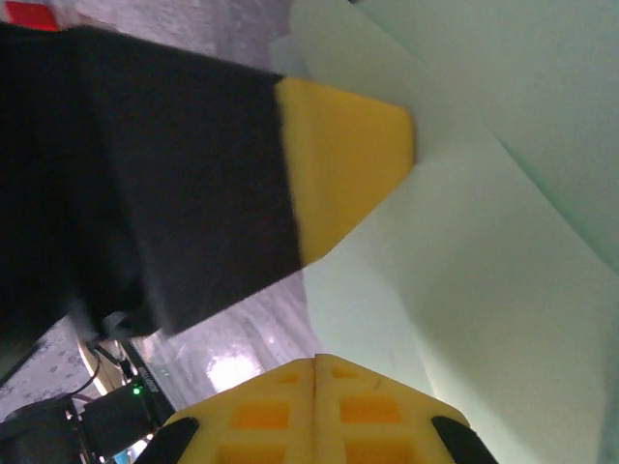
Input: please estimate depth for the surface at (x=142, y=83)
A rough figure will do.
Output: 6 centimetres.
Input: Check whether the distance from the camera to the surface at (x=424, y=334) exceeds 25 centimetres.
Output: No.
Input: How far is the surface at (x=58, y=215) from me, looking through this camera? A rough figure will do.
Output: 7 centimetres.
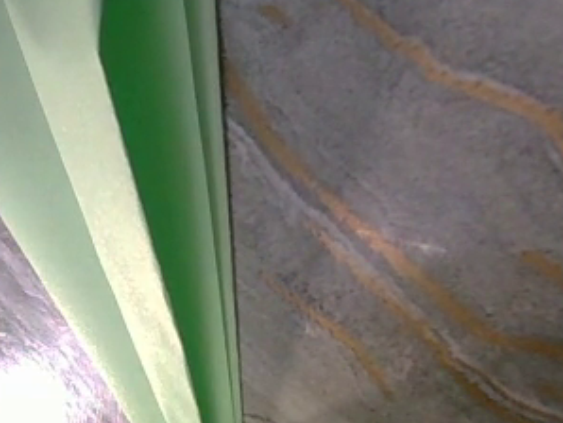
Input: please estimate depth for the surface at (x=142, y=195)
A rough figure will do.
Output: 9 centimetres.
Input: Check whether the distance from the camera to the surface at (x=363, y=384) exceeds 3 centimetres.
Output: Yes.
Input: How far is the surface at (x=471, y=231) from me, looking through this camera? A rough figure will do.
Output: 6 centimetres.
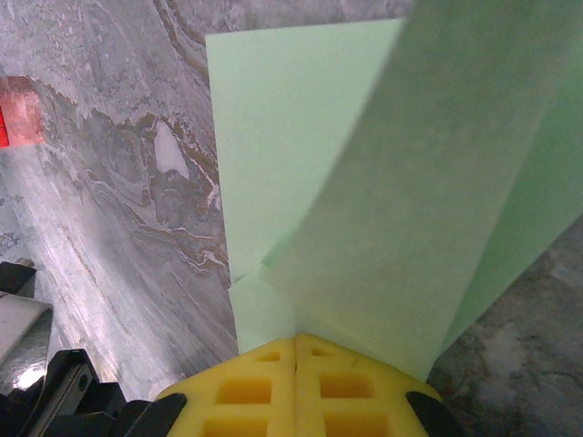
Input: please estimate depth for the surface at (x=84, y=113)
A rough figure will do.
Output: 17 centimetres.
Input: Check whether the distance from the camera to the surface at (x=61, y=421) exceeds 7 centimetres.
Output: Yes.
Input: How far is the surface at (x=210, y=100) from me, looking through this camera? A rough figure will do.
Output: 9 centimetres.
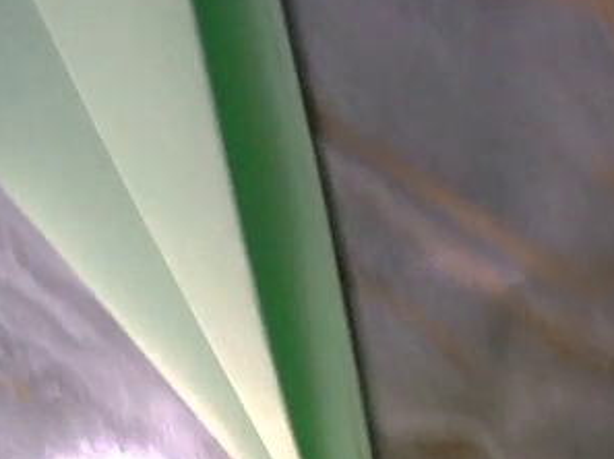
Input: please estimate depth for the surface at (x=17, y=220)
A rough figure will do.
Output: 11 centimetres.
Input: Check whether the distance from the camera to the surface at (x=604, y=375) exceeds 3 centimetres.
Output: Yes.
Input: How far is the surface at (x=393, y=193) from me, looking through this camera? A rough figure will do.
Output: 7 centimetres.
